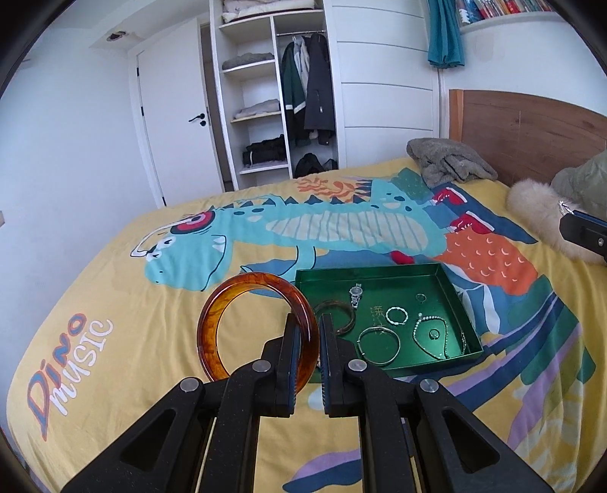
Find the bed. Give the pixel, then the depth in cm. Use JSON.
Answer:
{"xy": [159, 303], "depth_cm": 44.2}

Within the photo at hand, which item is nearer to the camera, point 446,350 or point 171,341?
point 446,350

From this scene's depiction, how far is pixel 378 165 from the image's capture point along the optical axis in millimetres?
1135

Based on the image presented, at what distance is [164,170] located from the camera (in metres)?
1.863

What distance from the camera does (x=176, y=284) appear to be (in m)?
0.492

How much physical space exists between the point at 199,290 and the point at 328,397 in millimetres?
482

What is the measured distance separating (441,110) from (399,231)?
1.246 meters

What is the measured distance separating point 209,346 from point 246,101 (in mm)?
2043

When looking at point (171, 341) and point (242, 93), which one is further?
point (242, 93)

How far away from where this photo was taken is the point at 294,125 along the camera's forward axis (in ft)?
4.427

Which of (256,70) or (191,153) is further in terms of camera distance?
(191,153)

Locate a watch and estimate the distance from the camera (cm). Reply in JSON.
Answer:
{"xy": [356, 295], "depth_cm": 41.7}

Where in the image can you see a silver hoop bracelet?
(379, 341)

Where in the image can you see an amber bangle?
(255, 326)

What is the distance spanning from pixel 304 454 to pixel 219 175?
1987 millimetres

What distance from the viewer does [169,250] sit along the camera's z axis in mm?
646

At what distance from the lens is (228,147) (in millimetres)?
1320

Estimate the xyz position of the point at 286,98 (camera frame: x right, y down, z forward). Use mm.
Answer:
(-145, -1021, 1239)

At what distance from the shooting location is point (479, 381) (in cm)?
24.2

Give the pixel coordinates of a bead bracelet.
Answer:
[431, 334]

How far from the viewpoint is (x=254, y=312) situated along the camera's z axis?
41.5 cm

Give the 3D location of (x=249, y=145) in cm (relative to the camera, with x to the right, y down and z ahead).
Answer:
(-43.4, -83.1, 153.9)
